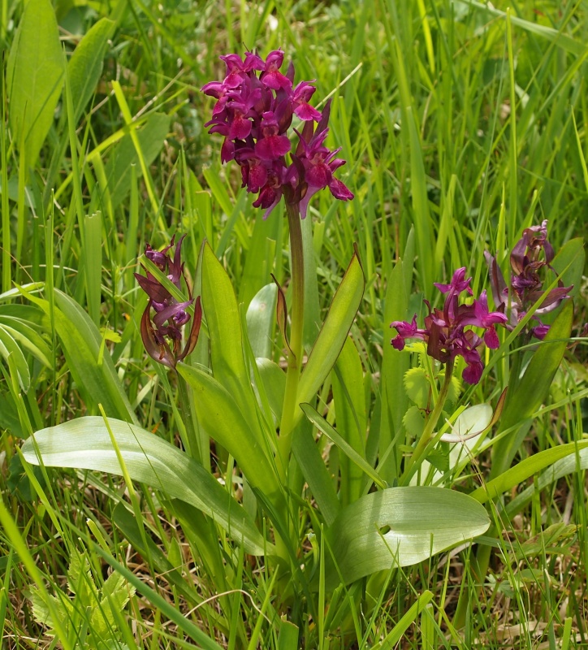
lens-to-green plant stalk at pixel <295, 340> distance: 0.388 m
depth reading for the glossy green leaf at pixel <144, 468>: 0.380 m
